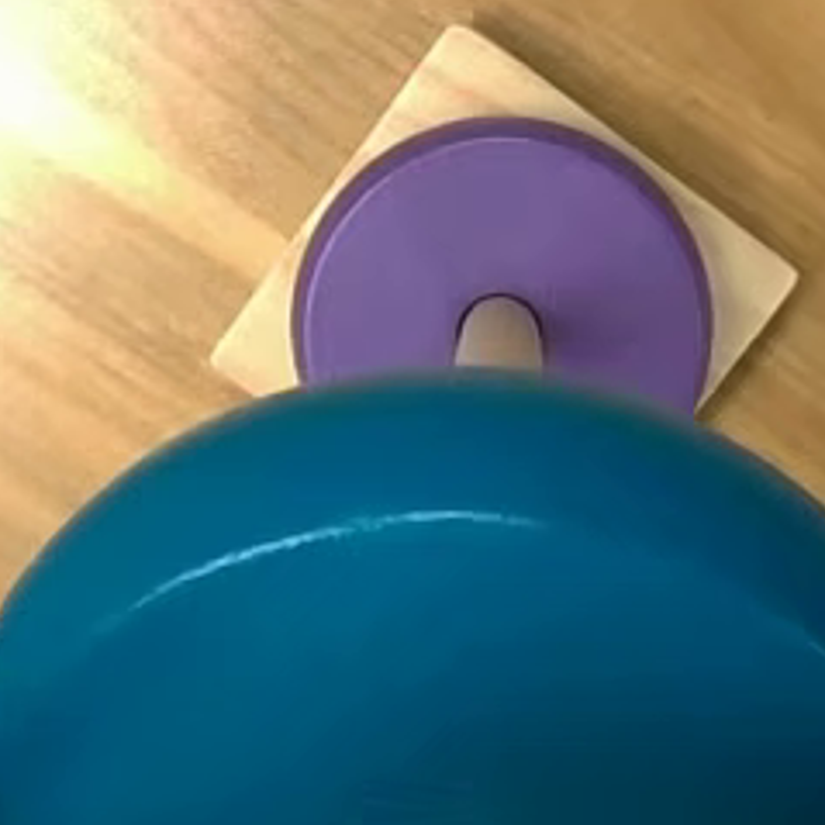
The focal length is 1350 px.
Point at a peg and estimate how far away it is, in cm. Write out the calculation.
Location: (502, 333)
Edge pixels: (459, 331), (541, 336)
Apparent size = sqrt((541 - 459)**2 + (336 - 331)**2) = 82 px
Actual size ~ 1.4 cm
Depth = focal length * actual size / apparent size = 1350 * 1.4 / 82 = 23.0 cm
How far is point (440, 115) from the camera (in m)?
0.255
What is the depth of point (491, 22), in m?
0.272
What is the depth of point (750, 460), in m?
0.084
